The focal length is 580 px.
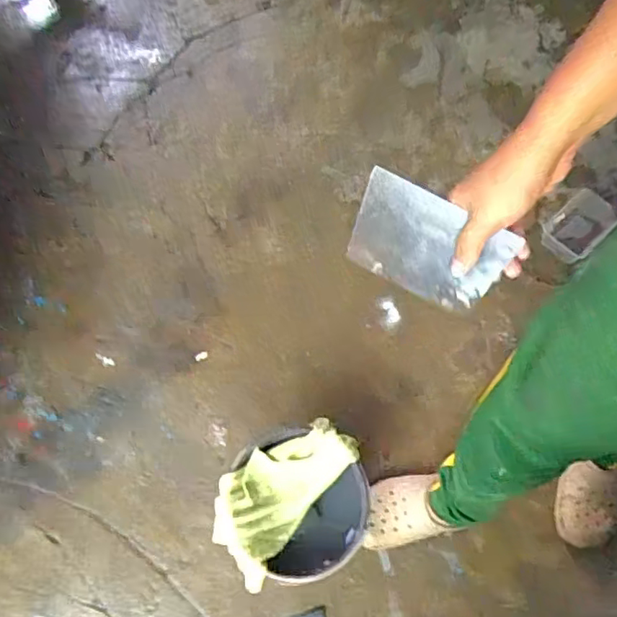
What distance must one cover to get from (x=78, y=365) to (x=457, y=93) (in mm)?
1178

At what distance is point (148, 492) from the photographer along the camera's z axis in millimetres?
1145

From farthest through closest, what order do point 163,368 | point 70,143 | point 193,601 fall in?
point 70,143, point 163,368, point 193,601

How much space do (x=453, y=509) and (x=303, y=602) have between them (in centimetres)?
33.1

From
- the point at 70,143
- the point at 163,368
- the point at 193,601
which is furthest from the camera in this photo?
the point at 70,143

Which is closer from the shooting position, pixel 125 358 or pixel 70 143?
pixel 125 358

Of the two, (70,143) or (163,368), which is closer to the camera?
(163,368)

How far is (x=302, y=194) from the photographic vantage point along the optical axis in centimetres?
144.4

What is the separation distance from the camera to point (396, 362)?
1.287 meters

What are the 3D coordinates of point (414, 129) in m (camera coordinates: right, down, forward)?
(0.292, -0.495, 1.590)

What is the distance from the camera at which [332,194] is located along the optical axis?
1472 mm

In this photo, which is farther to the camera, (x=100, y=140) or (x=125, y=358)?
(x=100, y=140)

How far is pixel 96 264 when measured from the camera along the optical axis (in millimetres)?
1391

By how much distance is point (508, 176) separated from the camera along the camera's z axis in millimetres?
461

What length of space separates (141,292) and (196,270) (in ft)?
0.445

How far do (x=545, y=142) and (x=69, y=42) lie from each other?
1.742 metres

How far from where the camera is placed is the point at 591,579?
1087 mm

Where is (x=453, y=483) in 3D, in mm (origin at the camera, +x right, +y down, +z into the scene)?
(251, 303, 996)

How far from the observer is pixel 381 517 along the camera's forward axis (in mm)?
1063

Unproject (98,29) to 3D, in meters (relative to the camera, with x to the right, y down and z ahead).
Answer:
(-0.652, -0.865, 1.787)

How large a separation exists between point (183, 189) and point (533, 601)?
1186 mm

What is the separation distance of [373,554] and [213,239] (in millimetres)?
781

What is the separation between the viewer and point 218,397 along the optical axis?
118.3 centimetres
